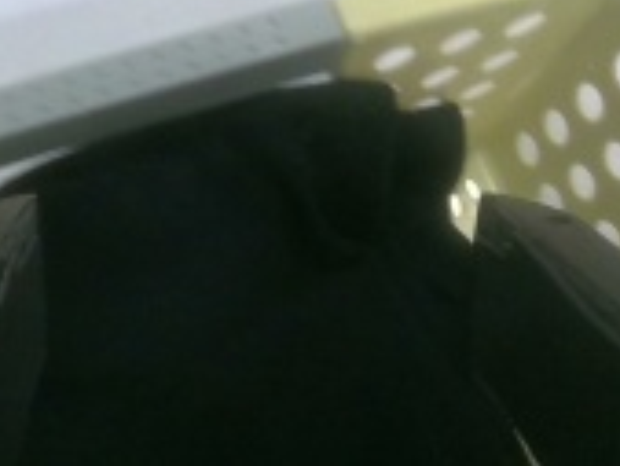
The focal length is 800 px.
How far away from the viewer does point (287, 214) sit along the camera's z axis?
191mm

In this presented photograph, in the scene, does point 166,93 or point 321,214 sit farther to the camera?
point 321,214

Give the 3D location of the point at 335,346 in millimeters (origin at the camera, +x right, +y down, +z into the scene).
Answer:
(5, 28, 203)

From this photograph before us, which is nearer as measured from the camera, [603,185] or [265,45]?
[265,45]

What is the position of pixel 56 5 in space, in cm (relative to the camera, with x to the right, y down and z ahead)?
(-7.9, -7.1, 23.7)

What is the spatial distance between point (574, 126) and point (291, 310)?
0.081 m

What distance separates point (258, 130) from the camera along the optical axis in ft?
0.564

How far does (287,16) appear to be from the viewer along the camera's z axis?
6.15 inches

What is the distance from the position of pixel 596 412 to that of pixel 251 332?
0.124 m

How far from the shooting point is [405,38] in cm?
16.6

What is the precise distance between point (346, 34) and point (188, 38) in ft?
0.101

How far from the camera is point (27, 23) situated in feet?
0.769

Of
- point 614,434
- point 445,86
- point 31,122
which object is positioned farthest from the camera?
point 445,86

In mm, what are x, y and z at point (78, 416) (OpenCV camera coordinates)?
(-56, 45, 189)

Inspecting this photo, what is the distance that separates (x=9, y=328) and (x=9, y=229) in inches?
0.50

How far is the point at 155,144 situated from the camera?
0.172 metres

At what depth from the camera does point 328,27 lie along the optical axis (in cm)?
15.7

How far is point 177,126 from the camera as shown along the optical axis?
168 millimetres

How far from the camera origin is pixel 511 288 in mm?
97

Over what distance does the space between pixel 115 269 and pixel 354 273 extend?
60 millimetres

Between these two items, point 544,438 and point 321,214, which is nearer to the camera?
point 544,438

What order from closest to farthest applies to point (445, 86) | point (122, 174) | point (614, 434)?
point (614, 434)
point (122, 174)
point (445, 86)
